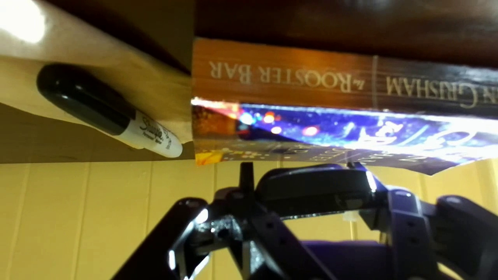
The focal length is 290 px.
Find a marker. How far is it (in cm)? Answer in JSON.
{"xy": [71, 88], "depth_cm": 12.6}
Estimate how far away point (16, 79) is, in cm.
13.4
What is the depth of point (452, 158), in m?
0.183
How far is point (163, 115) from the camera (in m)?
0.189
